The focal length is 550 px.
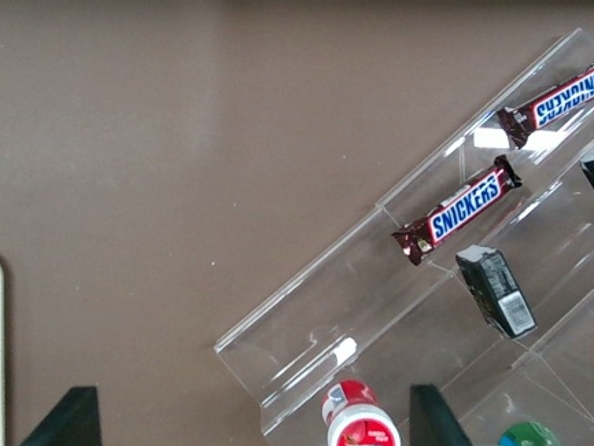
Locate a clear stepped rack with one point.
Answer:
[394, 317]

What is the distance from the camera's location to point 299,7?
593 mm

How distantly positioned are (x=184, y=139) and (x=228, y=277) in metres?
0.158

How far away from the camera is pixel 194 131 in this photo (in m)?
0.590

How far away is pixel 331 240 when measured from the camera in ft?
1.960

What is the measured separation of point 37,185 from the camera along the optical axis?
58.4 cm

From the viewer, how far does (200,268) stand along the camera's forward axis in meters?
0.592

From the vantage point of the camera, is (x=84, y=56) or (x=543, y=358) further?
(x=84, y=56)

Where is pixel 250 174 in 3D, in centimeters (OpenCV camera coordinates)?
(-5.1, -5.3, 59.3)

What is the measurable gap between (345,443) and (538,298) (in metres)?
0.300

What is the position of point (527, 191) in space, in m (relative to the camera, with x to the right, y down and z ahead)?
(0.245, -0.034, 0.581)

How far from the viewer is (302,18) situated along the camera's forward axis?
0.593 meters

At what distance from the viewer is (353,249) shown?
0.594 metres

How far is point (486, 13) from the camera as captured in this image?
0.604 m

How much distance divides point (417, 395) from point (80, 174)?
53.0cm

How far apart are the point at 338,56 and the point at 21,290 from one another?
1.399 feet

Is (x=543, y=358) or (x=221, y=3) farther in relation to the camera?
(x=221, y=3)
